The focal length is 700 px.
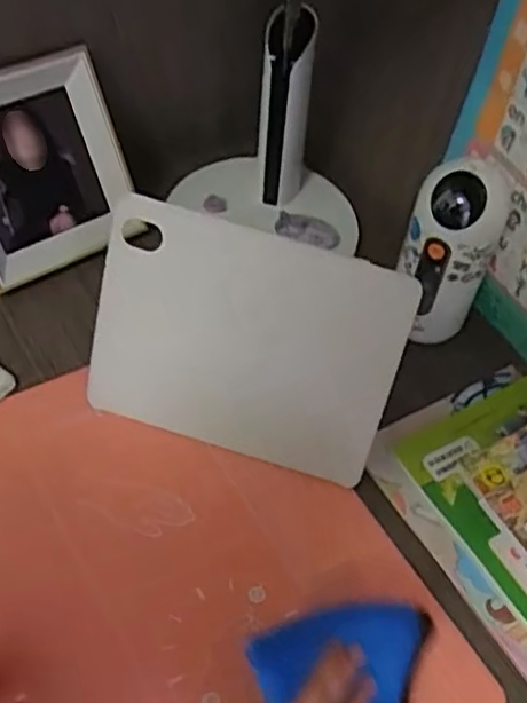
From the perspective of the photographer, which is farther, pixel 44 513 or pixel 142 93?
pixel 142 93

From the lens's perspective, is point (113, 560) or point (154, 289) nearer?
point (113, 560)

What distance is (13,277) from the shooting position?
74.8 centimetres

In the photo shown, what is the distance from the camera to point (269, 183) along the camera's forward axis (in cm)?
85.8

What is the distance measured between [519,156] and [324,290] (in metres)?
0.23

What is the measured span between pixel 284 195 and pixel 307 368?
0.31m

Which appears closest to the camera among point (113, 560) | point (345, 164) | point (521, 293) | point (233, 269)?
point (113, 560)

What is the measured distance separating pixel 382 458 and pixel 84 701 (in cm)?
33.0

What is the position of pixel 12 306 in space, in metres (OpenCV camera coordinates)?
(-0.260, -0.039, 0.761)

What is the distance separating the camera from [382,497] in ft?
2.04

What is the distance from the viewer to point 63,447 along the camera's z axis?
2.082 feet

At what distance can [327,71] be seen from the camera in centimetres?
79.3

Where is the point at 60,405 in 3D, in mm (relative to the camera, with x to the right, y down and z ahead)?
(-188, 55, 659)

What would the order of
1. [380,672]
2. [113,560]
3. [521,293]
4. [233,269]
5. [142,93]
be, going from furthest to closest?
[142,93] > [521,293] > [233,269] > [113,560] > [380,672]

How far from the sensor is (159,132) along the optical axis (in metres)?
1.13

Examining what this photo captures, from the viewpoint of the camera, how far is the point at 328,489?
0.61m

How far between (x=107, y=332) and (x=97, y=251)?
148 millimetres

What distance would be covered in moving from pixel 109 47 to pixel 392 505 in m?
0.65

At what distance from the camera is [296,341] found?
622mm

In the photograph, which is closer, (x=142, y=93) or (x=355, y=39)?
(x=355, y=39)

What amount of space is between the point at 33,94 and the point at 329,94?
29.8 centimetres

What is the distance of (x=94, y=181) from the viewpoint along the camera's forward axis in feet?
2.55

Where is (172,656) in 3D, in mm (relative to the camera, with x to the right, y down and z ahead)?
(-72, 239, 514)
